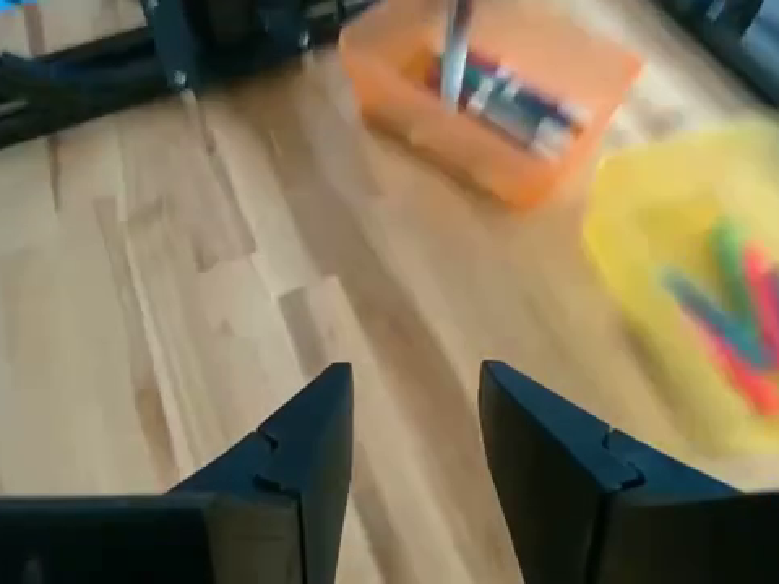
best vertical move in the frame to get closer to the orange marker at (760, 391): down
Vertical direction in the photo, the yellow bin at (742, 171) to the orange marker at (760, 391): down.
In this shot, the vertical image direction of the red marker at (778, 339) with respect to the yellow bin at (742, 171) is down.
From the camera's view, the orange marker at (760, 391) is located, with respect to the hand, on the right.
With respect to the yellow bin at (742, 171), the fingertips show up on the left side of the frame.
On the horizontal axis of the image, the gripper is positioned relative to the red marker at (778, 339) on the left.
